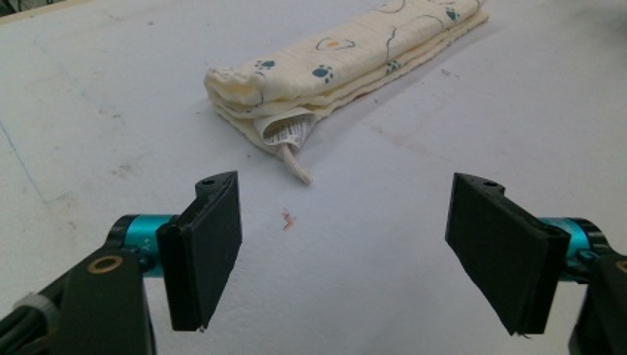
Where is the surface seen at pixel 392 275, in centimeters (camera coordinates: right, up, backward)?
(3.8, -4.8, -15.6)

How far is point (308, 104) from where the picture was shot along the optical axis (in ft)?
0.692

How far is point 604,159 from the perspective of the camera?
20.7 cm

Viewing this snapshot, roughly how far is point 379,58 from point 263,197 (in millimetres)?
136

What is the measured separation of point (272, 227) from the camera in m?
0.172

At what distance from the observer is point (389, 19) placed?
0.279m

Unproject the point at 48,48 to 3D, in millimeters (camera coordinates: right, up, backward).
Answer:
(-239, 116, -286)

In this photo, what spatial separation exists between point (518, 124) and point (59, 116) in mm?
327

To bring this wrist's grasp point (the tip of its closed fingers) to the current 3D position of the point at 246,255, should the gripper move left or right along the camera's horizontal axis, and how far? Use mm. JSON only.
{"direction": "left", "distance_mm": 44}

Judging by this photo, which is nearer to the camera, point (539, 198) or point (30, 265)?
point (30, 265)

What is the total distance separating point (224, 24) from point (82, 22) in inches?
5.56

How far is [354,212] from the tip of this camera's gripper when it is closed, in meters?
0.067

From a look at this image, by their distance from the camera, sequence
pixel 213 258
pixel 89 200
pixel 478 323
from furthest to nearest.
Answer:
pixel 89 200 > pixel 478 323 > pixel 213 258

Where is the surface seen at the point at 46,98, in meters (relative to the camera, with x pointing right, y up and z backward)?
(-0.201, 0.060, -0.240)

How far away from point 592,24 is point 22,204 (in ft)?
1.654

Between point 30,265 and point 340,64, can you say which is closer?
point 30,265

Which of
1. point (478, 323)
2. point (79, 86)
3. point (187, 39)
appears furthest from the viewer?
point (187, 39)

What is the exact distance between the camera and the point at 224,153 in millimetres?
206

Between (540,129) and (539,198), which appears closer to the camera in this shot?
(539,198)

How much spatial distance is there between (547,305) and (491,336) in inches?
3.32

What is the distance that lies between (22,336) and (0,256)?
14.7cm

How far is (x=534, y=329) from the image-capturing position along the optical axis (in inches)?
2.82

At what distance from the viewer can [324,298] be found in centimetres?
14.8

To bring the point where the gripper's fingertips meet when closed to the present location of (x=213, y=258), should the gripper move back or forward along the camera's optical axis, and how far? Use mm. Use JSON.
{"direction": "back", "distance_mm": 33}

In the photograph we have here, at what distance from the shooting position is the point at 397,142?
214mm

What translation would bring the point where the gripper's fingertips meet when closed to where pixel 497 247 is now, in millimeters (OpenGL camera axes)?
(36, -10, 34)

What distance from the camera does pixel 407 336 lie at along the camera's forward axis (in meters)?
0.139
